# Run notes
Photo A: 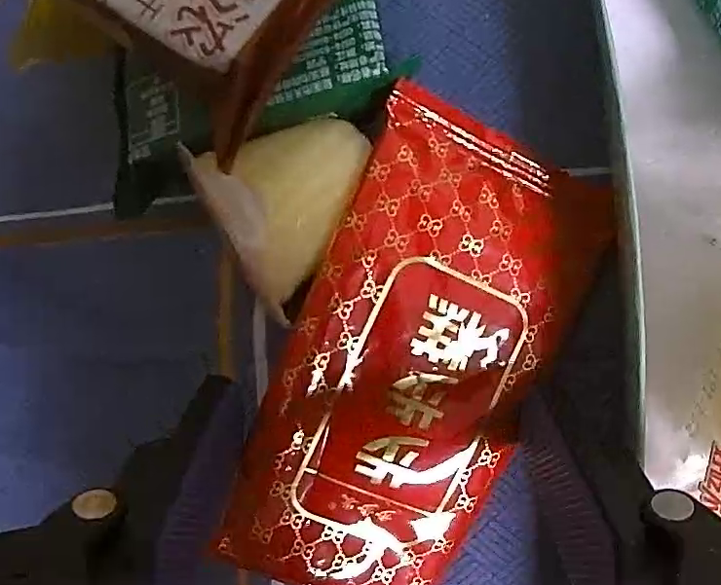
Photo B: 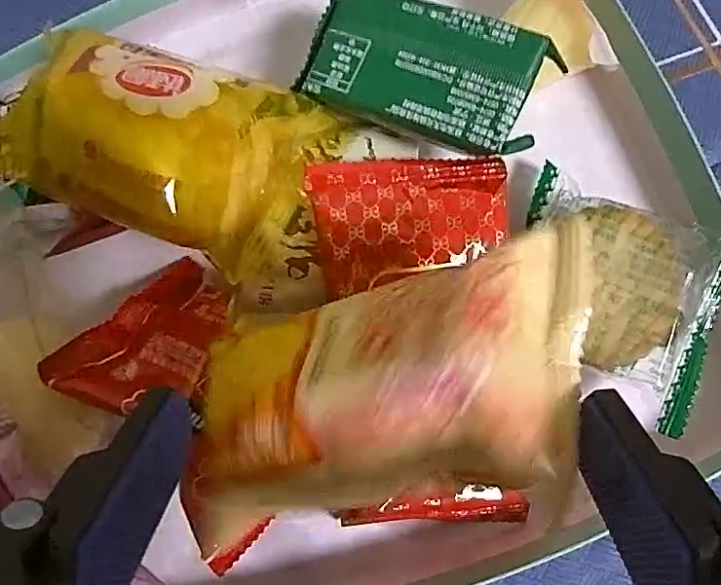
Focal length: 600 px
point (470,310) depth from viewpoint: 105 mm
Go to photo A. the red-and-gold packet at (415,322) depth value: 120 mm
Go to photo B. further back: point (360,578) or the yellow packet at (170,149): point (360,578)
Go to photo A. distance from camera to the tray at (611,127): 112 mm
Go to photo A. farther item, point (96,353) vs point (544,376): point (96,353)
